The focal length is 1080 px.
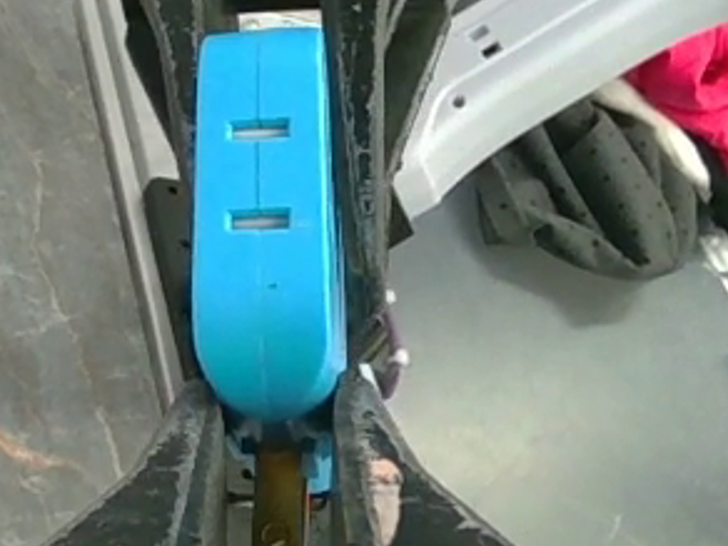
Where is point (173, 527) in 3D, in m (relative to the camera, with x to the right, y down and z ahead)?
(-0.016, 0.022, 0.091)

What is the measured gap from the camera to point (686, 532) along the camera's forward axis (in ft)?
2.141

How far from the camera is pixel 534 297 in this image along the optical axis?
0.728 metres

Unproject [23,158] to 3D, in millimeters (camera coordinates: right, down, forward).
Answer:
(-186, -62, 574)

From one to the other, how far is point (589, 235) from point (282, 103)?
623mm

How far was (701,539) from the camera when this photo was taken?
65.5 cm

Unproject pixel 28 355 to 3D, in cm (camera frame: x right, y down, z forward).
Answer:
(-15.7, 3.8, 49.5)

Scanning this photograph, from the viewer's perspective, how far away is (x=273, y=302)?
0.126 m

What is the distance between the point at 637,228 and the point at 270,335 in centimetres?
66.0

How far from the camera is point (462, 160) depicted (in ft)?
1.561

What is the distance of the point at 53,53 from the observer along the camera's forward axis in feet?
2.104

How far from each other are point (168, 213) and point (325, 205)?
18.45 inches

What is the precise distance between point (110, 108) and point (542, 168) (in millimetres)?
310

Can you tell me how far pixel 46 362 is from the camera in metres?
0.497

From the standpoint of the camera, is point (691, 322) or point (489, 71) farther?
point (691, 322)

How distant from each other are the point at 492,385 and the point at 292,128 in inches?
20.75

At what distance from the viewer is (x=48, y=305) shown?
52.0cm

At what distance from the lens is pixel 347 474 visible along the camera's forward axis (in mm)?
105

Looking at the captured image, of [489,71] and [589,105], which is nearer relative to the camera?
[489,71]

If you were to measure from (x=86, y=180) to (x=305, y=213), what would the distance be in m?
0.482
